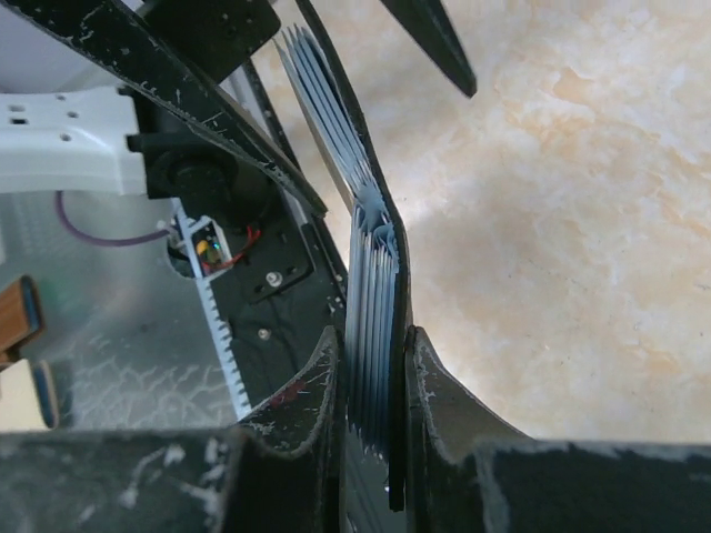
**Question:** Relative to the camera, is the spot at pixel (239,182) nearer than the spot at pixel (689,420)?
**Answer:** No.

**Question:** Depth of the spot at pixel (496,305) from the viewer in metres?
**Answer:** 0.369

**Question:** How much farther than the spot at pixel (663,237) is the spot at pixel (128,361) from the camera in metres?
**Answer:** 0.159

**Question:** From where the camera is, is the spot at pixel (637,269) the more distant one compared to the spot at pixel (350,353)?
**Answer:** Yes.

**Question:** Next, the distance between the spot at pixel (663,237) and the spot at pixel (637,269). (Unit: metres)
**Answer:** 0.031

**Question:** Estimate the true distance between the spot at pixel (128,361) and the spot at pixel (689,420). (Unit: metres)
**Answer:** 0.485

